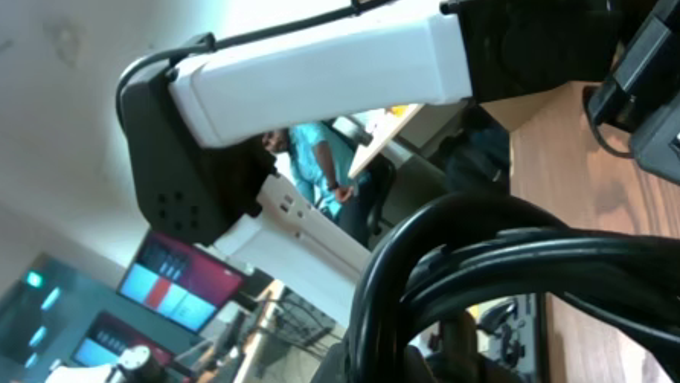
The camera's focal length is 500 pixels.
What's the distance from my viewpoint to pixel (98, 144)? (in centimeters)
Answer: 331.9 centimeters.
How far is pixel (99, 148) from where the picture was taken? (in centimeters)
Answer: 334.4 centimeters.
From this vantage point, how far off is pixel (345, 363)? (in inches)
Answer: 3.3 inches.
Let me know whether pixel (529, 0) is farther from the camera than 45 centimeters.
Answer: No.
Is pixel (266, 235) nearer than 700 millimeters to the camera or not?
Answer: Yes.
